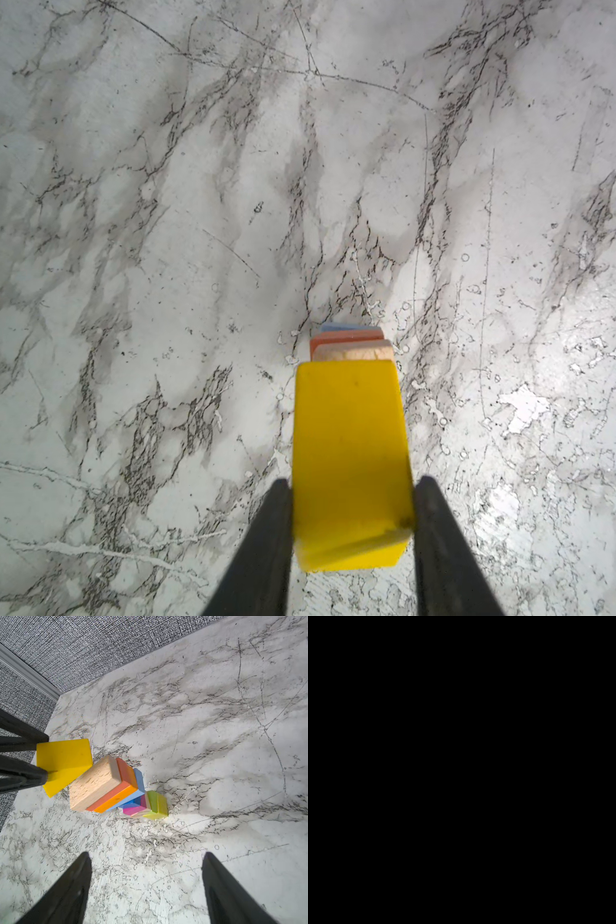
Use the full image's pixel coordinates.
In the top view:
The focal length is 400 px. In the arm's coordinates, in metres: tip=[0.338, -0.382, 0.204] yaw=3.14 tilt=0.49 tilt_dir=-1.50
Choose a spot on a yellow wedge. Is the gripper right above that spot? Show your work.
Yellow wedge: at (348, 439)
Spot straight below the gripper: (343, 506)
Gap right in the picture ≈ 0.002 m
Gap up in the picture ≈ 0.012 m
Picture right, in the arm's axes = (cos(yaw), sin(yaw)) = (cos(3.14), sin(3.14)) = (-1.000, 0.002)
Picture up, in the arm's axes = (-sin(yaw), cos(yaw)) = (-0.002, -1.000)
Move = gap right × picture right + gap up × picture up = 0.002 × (-1.000, 0.002) + 0.012 × (-0.002, -1.000) = (-0.002, -0.012) m
New position = tip + move = (0.338, -0.382) + (-0.002, -0.012) = (0.336, -0.394) m
Length of the move = √((-0.002)² + (-0.012)²) = 0.012 m
Lined up (within 0.02 m)? 0.012 < 0.02, so yes
